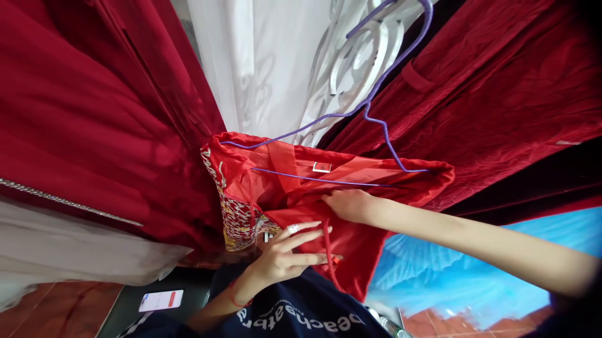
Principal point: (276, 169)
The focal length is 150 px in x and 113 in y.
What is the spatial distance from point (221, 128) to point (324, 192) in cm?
38.7

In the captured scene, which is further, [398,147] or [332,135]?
[332,135]

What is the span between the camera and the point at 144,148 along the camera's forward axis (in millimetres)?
255

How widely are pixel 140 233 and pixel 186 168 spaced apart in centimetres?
37.4

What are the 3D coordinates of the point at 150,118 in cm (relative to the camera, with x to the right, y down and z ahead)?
(-19.9, -10.7, 23.4)

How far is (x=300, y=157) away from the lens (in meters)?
0.246

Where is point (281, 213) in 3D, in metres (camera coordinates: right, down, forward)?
(0.010, 0.124, 0.318)

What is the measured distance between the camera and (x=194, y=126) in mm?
329

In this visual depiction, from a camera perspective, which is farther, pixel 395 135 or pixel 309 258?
pixel 395 135

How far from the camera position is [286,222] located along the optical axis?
10.83 inches

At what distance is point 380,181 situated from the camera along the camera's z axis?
0.294m

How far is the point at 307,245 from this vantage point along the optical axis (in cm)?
22.7

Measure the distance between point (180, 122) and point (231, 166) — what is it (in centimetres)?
18.7

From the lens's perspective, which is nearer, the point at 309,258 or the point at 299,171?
the point at 309,258

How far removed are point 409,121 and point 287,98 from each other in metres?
0.397

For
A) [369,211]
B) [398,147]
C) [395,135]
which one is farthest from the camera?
[398,147]

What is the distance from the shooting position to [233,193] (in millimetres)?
254

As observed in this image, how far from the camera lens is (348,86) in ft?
0.829

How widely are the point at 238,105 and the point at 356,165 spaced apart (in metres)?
0.408

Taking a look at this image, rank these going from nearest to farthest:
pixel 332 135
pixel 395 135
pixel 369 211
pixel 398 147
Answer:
pixel 369 211 → pixel 395 135 → pixel 398 147 → pixel 332 135

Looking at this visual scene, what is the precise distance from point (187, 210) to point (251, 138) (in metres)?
0.487

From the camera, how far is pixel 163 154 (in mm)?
289

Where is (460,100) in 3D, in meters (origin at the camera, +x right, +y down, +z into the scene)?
(0.284, -0.141, 0.229)
